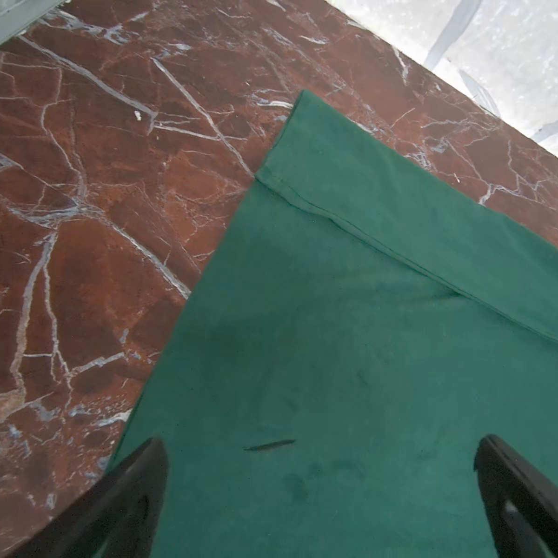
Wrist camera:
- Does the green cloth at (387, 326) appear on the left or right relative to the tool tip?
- The answer is right.
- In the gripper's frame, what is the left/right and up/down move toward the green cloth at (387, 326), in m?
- You'd move 0.056 metres to the right and 0.062 metres down.
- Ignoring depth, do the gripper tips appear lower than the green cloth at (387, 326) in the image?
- Yes.
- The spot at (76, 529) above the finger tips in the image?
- No.
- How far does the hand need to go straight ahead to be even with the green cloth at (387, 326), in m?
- 0.152 metres more.
